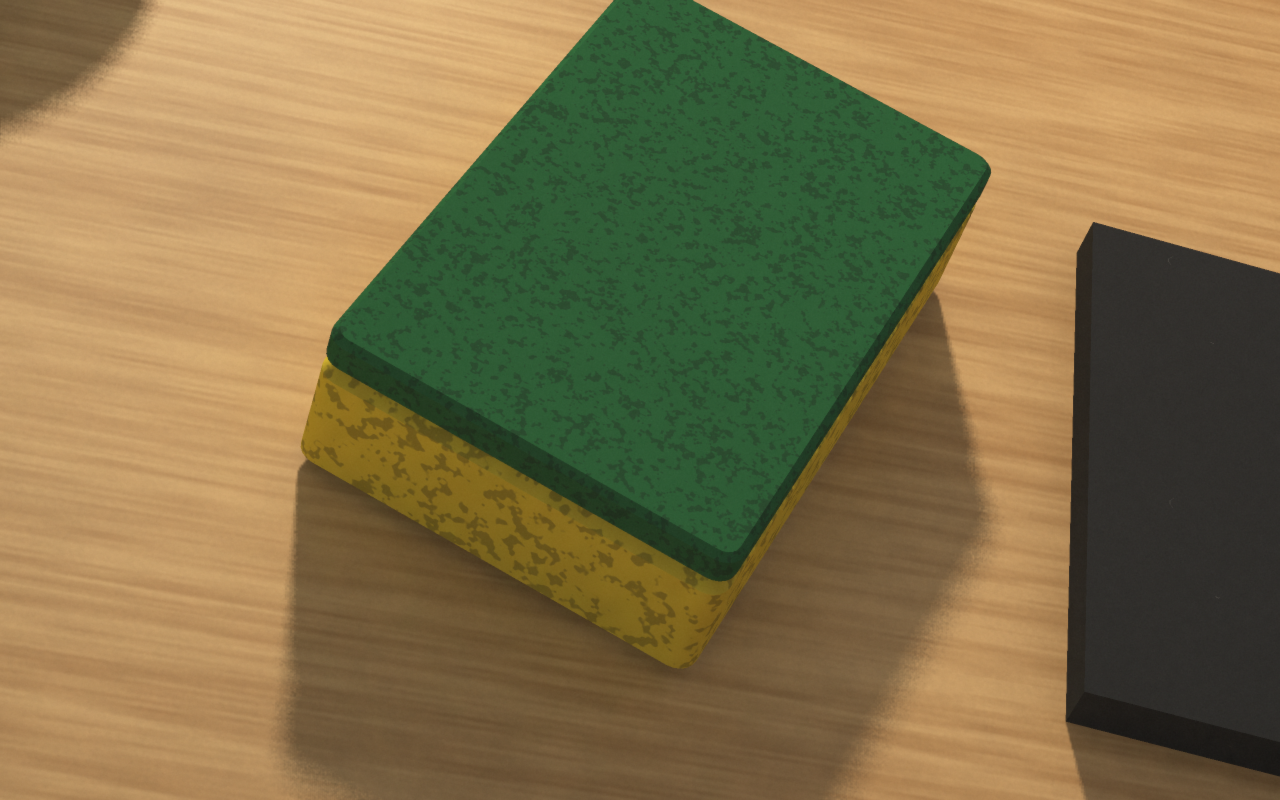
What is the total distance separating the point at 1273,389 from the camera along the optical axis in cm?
46.9

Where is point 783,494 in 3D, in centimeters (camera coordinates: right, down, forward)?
(1.9, 1.3, 40.4)

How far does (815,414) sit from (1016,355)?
67 mm

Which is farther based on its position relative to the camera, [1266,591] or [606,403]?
[1266,591]

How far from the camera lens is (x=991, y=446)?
1.496 ft

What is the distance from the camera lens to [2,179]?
0.440m

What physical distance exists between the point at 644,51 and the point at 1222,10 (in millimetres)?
137

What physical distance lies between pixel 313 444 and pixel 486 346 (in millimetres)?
29

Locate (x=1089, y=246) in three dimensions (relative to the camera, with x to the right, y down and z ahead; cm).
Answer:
(7.1, -2.4, 48.2)

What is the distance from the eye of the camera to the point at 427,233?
417mm

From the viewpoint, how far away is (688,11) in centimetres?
46.1

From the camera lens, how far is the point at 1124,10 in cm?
53.4

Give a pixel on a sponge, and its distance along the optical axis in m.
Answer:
(644, 319), 0.417 m

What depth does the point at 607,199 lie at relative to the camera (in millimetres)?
430

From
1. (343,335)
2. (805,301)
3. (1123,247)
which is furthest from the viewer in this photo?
(1123,247)

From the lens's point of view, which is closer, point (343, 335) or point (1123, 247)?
point (343, 335)

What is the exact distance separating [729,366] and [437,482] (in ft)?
0.141

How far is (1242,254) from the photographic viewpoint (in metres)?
0.499
